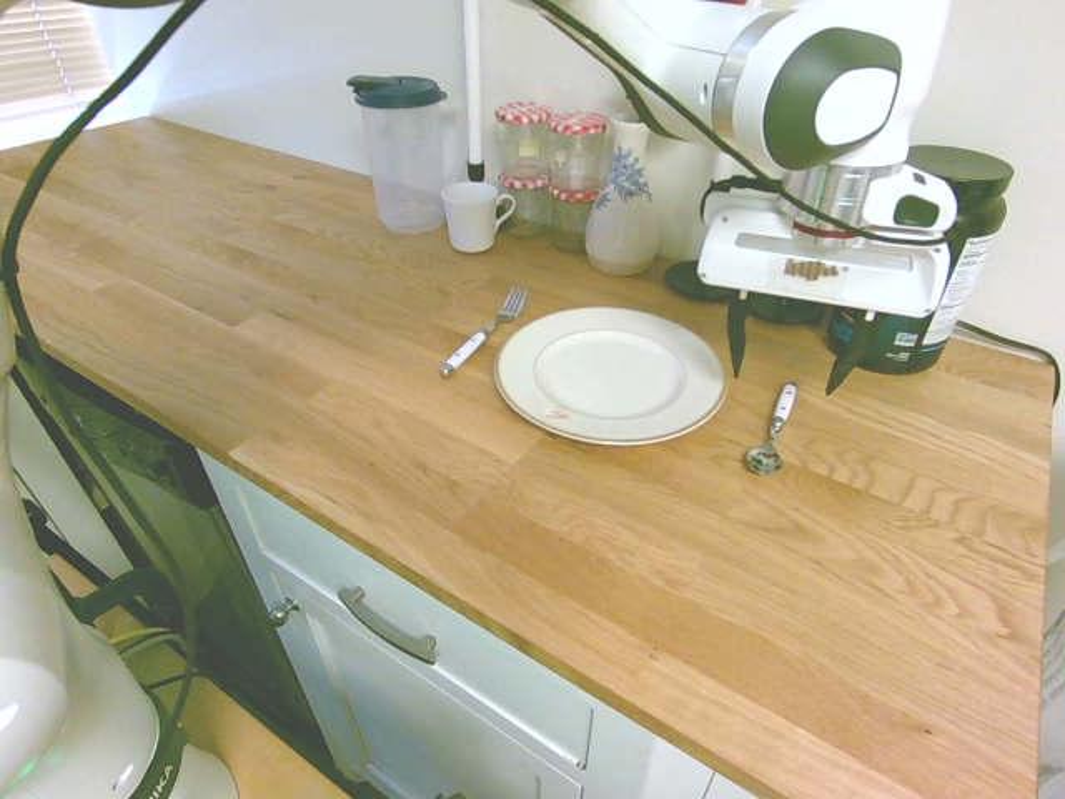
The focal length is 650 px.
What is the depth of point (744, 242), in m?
0.56
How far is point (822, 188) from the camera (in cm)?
48.9
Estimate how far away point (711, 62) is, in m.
0.43
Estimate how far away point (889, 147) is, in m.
0.47
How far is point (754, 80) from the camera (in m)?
0.40
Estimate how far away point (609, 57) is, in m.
0.45
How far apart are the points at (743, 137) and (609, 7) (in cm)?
12.0
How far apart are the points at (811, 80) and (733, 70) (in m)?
0.05
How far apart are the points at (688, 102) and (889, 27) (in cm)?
12.7
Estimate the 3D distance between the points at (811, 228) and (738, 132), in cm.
13.5
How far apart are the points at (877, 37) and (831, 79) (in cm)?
4.7
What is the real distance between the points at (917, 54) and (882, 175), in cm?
7.9
